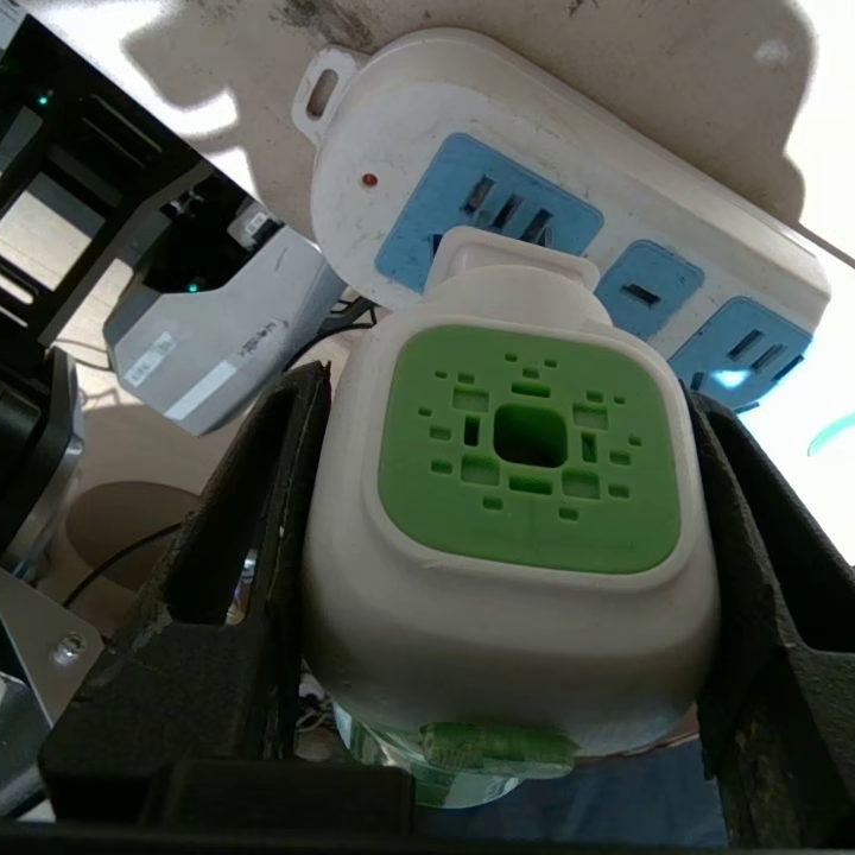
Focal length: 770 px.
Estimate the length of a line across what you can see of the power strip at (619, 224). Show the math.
Real size ≈ 12.6 cm
Edges: (304, 132), (827, 286)
Size in pixels = sqrt((827 - 304)^2 + (286 - 132)^2) = 545 px
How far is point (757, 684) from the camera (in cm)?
7.9
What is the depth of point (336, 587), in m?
0.082
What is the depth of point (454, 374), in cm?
9.3
